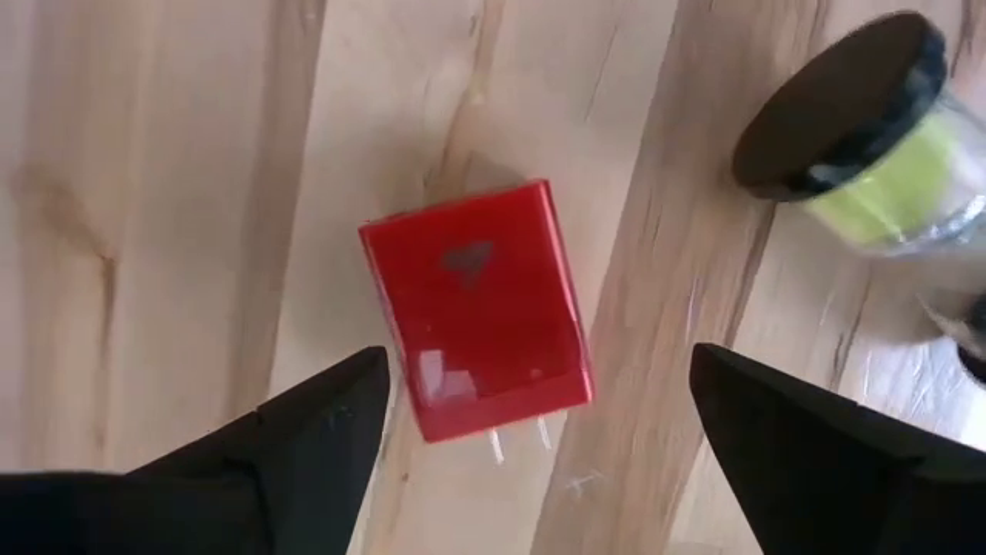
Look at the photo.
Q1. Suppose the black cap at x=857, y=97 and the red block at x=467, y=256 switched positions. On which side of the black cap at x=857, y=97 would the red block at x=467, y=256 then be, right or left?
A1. right

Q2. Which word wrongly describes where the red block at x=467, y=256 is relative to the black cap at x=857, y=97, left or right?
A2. right

